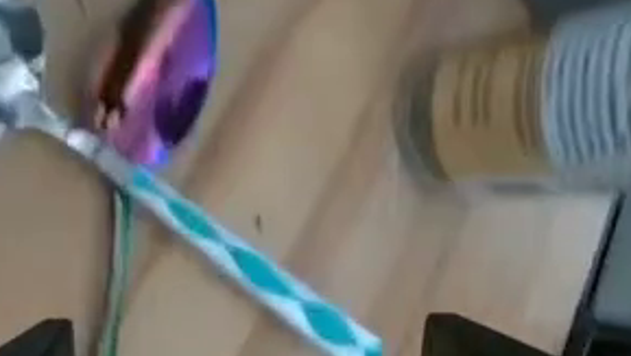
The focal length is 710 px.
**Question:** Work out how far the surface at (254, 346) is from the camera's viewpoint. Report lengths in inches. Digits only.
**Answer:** 8.5

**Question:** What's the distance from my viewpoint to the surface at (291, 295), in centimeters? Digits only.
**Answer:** 21.2

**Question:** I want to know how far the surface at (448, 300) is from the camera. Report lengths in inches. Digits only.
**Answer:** 11.5

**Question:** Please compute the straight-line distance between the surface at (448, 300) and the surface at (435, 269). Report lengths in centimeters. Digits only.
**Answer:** 1.5

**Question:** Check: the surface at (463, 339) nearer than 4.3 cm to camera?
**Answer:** no

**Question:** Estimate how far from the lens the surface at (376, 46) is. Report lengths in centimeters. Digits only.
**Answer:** 26.4

